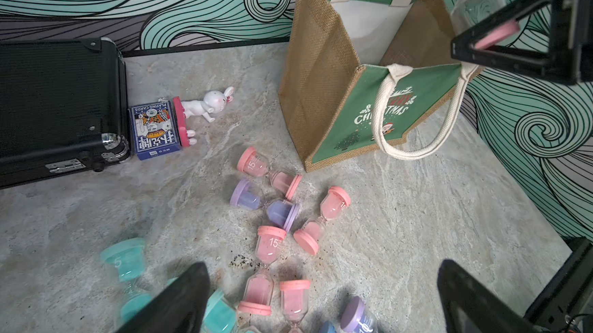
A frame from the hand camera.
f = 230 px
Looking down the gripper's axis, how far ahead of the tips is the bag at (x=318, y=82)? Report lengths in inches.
10.2 inches ahead.
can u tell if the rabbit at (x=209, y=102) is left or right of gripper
The answer is left.
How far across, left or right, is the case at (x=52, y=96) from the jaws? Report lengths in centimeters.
About 37.5 centimeters left, I think.
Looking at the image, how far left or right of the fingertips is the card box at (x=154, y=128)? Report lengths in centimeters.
Around 27.5 centimeters left.
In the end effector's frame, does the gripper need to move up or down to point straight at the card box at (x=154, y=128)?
It's down in the gripper's frame.
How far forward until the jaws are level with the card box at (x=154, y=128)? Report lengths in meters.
Around 0.280 meters forward.
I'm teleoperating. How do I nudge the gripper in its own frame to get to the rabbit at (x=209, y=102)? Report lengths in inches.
It's 7.9 inches left, 1.7 inches down and 12.9 inches forward.
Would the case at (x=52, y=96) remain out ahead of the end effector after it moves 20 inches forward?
No.
